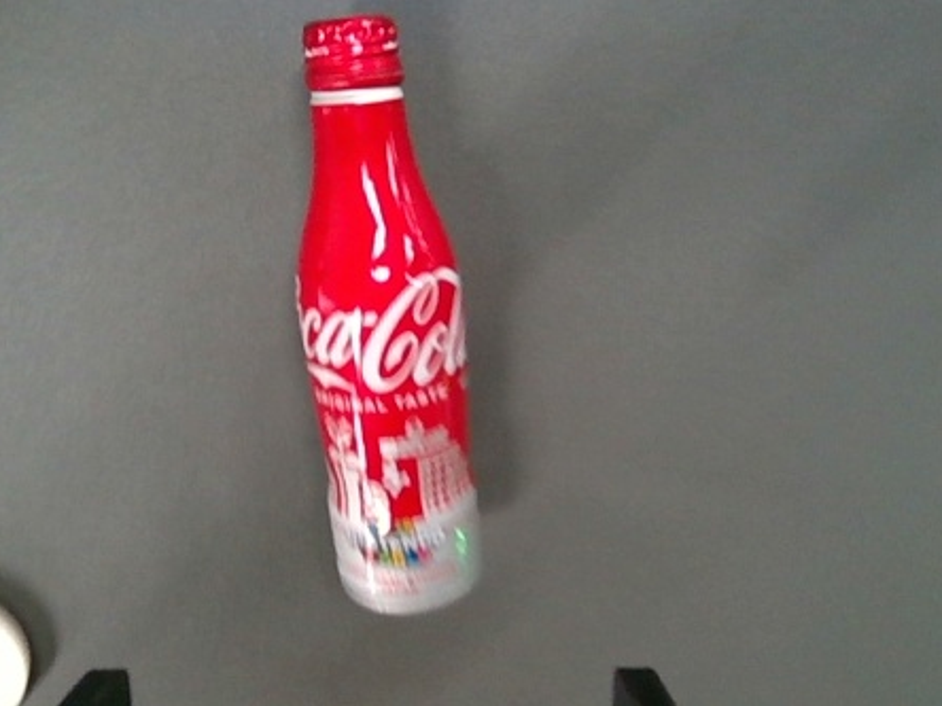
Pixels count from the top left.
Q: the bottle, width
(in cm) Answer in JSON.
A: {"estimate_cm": 4.9}
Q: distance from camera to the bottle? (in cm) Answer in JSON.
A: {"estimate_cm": 23.0}
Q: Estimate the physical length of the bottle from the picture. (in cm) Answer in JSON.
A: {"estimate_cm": 18.2}
